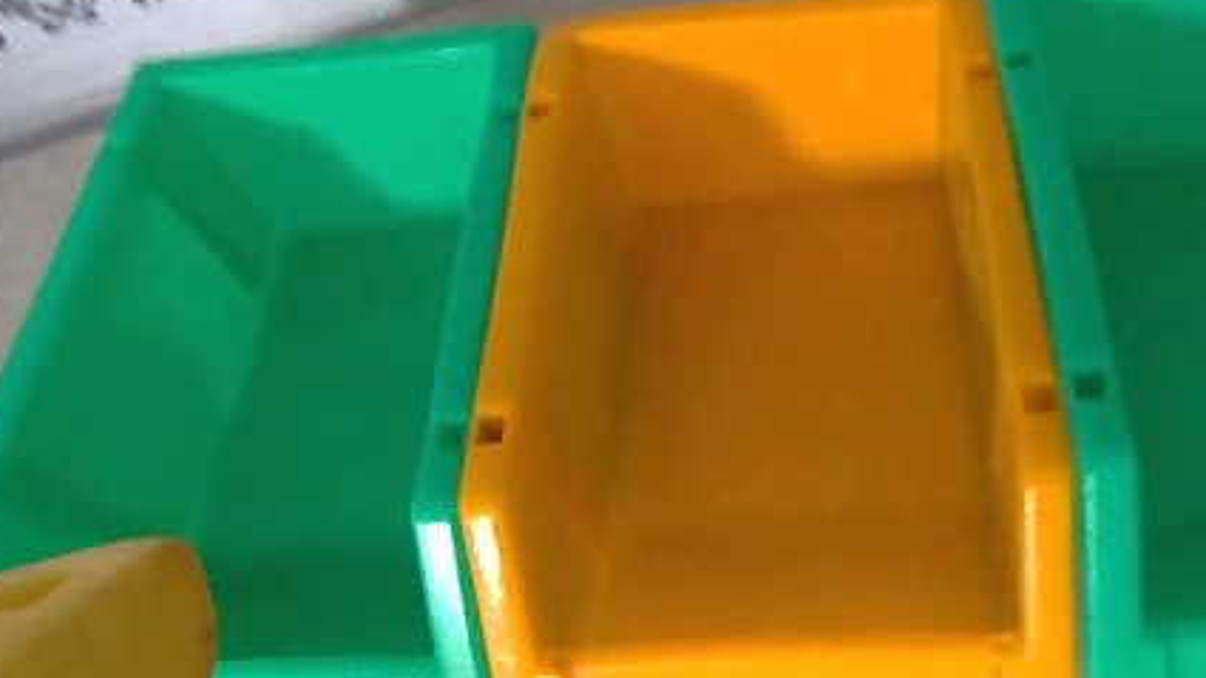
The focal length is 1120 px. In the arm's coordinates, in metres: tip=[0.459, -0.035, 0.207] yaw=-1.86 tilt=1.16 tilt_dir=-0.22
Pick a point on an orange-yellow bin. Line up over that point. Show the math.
Orange-yellow bin: at (753, 333)
Spot straight below the gripper: below the image
Offset right in the image ≈ -0.029 m
Offset up in the image ≈ 0.143 m
Image right, in the arm's axes = (cos(yaw), sin(yaw)) = (cos(-1.86), sin(-1.86)) = (-0.285, -0.958)
Image up, in the arm's axes = (-sin(yaw), cos(yaw)) = (0.958, -0.285)
Move = offset right * image right + offset up * image up = -0.029 * (-0.285, -0.958) + 0.143 * (0.958, -0.285) = (0.145, -0.013) m
New position = tip + move = (0.459, -0.035) + (0.145, -0.013) = (0.604, -0.048) m
Distance to move = sqrt(0.145^2 + (-0.013)^2) = 0.146 m
Lined up before the move (within 0.02 m)? 0.146 >= 0.02, so no
